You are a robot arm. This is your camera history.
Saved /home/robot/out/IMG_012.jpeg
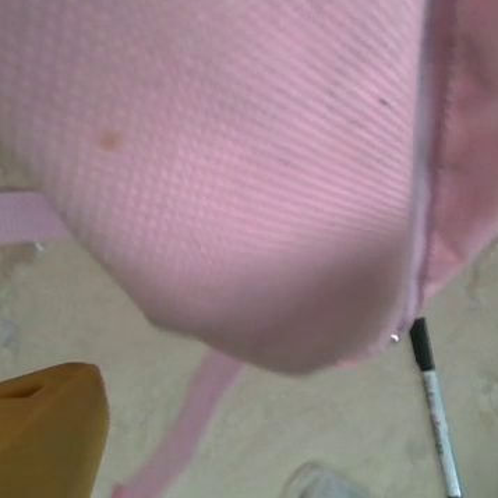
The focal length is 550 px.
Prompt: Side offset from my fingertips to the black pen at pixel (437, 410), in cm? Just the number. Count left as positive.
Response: -9.7

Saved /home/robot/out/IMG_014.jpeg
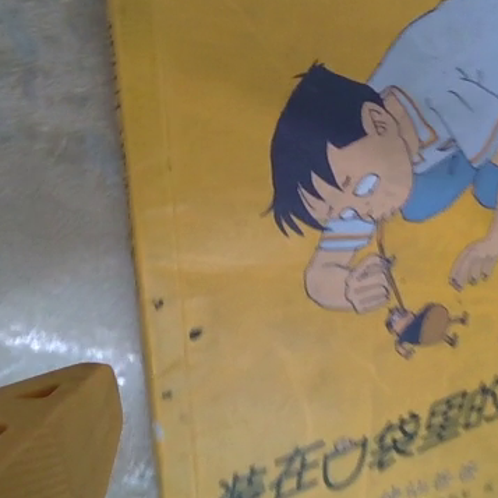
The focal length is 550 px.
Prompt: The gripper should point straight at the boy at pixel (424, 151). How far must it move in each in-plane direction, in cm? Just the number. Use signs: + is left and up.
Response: [-2.6, +2.0]

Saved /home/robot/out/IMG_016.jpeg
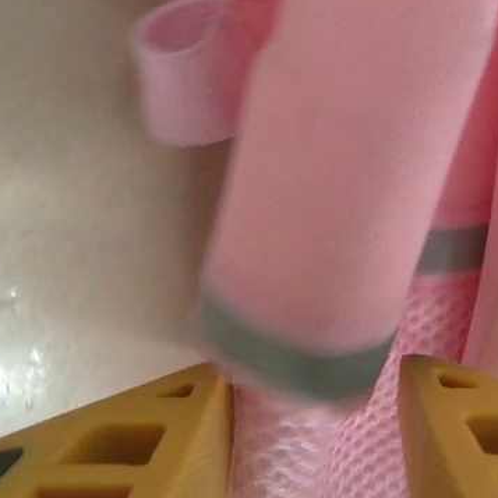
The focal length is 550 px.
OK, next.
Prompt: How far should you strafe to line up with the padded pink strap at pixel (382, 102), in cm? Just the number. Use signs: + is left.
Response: -0.7

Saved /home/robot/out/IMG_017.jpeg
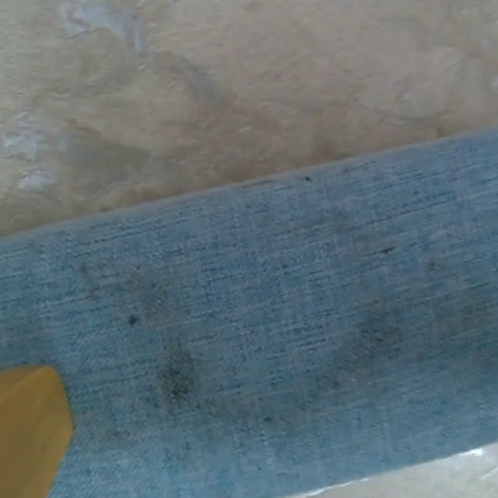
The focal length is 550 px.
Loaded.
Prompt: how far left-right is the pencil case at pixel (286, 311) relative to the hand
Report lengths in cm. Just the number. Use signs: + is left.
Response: +0.6

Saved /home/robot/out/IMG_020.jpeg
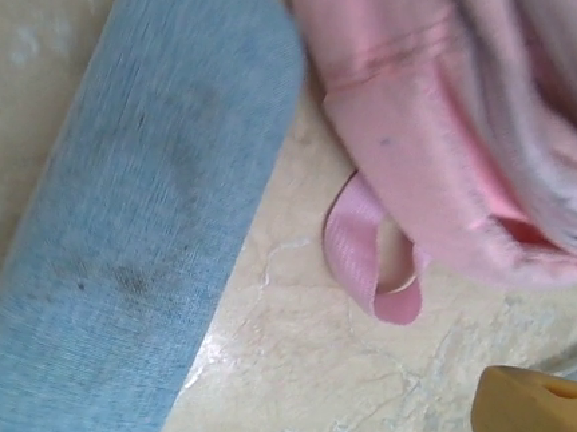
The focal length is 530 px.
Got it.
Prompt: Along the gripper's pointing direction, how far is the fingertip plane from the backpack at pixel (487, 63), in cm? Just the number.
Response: 9.0

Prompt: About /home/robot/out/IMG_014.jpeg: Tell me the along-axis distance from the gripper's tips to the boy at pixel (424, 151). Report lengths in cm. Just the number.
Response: 5.8

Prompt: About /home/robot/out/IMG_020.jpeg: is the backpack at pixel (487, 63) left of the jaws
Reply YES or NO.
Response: NO.

